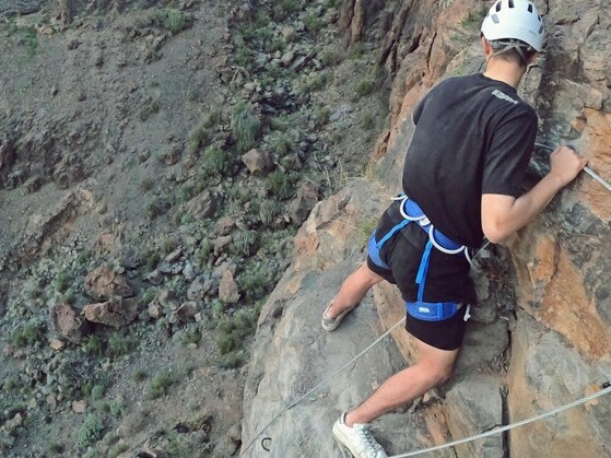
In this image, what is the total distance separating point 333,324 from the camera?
5.36 m

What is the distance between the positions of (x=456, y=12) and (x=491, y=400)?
4625 mm

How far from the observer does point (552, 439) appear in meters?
3.48

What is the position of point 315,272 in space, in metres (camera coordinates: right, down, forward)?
(0.10, 0.49, 6.81)

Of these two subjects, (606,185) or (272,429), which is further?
(272,429)

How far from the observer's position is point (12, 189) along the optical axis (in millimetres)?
16476

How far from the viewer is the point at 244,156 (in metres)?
14.7

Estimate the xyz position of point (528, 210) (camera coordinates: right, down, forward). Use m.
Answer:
(1.12, -0.09, 3.19)

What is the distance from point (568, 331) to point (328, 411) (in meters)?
2.02

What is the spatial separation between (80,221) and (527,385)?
13.8 m

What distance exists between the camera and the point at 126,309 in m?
12.6

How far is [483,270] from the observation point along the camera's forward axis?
4060 millimetres

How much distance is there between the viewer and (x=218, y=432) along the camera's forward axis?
931cm

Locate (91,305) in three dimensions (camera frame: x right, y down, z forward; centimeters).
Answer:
(-454, 162, 1263)

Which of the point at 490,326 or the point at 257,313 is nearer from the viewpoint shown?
the point at 490,326

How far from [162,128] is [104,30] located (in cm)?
456

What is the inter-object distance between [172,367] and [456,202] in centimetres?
929

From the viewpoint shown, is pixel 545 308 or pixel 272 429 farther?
pixel 272 429

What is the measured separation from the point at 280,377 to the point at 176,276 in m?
8.08

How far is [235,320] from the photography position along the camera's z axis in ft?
38.2

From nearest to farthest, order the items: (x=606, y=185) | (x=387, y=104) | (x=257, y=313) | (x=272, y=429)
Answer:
1. (x=606, y=185)
2. (x=272, y=429)
3. (x=257, y=313)
4. (x=387, y=104)

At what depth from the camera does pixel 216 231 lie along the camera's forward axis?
1362cm

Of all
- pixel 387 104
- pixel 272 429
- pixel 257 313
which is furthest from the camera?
pixel 387 104
